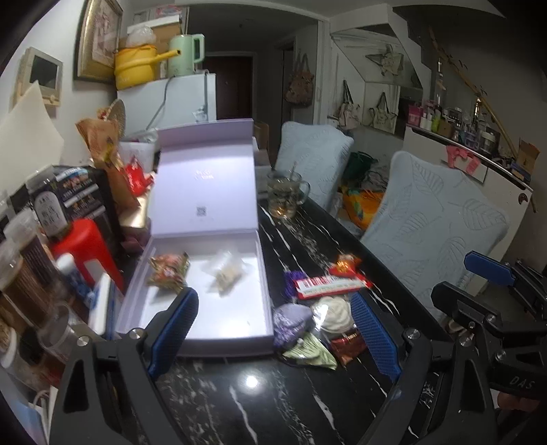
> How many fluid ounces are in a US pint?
16 US fluid ounces
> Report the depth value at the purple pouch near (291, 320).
0.266 m
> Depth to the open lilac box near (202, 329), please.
0.286 m
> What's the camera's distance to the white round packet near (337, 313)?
0.300 m
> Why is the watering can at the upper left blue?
It's yellow, not blue.
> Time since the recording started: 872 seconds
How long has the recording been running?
The recording has been running for 872 seconds.
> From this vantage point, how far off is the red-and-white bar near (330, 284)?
0.350 m
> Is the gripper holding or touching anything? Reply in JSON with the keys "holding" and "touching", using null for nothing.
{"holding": null, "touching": null}
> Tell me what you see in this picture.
A black gripper reaches over a dark, patterned table in a cluttered room, where an open lilac box holds two packets and more colourful packets lie beside it.
